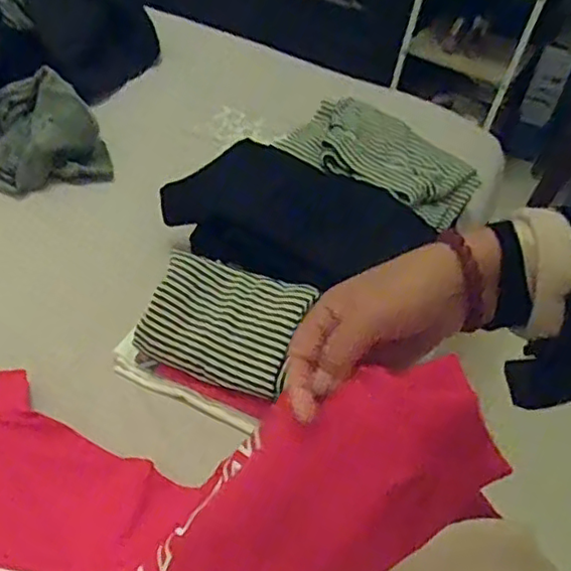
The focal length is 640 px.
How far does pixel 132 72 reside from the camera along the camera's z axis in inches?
44.78

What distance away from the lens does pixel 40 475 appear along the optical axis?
607 millimetres

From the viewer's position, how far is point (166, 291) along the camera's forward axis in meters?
0.732

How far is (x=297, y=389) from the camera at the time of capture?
36.7 centimetres

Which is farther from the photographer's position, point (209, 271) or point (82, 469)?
point (209, 271)

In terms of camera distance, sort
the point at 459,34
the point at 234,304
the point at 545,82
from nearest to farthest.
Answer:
1. the point at 234,304
2. the point at 459,34
3. the point at 545,82

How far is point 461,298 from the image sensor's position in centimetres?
36.9

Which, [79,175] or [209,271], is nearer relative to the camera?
[209,271]

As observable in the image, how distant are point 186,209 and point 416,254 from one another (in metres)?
0.462

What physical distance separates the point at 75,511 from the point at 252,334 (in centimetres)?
25.5

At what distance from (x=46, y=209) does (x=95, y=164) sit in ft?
0.320

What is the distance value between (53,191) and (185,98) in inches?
13.83

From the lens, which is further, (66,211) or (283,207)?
(66,211)

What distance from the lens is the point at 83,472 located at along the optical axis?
62.0 cm

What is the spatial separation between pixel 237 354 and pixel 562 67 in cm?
176.3

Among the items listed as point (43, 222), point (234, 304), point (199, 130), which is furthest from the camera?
point (199, 130)

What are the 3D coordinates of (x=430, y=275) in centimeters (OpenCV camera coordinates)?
(8.0, -0.5, 37.0)

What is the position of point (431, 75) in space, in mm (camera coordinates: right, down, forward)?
(426, -621, 1992)

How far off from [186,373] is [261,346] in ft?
0.294

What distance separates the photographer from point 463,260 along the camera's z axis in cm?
36.0

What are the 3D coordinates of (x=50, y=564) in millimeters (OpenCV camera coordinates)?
(-213, 253, 552)

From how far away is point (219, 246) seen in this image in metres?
0.800

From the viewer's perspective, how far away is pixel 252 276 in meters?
0.723
